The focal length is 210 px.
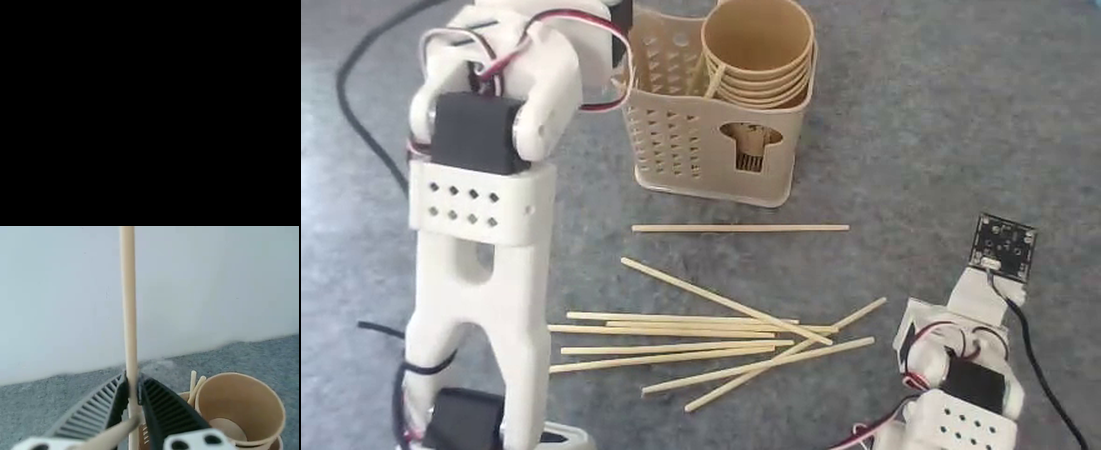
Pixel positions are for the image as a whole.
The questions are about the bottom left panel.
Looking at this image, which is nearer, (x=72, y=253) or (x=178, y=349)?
(x=72, y=253)

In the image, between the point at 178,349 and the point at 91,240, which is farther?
the point at 178,349

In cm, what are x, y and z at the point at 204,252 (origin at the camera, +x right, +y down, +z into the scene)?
(9.2, -13.1, 33.0)

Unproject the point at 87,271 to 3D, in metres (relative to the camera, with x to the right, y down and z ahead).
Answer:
(-0.089, -0.100, 0.325)

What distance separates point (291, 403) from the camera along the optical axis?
0.367 m

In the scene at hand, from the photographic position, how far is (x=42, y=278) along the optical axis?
322 mm

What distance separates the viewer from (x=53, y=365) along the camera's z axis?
44.1 cm

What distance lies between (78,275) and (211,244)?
207 millimetres

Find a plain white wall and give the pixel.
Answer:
[210,282]

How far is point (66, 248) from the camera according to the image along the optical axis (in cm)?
29.7

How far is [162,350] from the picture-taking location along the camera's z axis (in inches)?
18.30

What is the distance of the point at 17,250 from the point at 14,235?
0.019 meters

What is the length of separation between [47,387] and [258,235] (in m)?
0.432

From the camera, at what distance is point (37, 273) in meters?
0.315

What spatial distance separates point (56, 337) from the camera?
1.318ft

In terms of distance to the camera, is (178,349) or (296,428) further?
(178,349)

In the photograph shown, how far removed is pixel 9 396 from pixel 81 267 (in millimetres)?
259

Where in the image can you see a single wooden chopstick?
[128,296]

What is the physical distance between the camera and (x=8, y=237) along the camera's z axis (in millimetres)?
275
